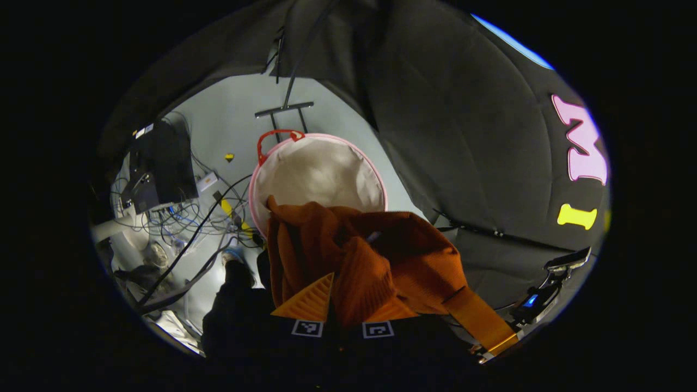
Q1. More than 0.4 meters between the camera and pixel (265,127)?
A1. yes

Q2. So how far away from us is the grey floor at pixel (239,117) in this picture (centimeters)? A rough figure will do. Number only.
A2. 64

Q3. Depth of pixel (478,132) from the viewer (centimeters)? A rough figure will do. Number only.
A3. 43

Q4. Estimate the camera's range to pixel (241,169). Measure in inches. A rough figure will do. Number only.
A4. 28

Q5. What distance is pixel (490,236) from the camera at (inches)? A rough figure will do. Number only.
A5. 29

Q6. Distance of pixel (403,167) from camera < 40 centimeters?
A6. no

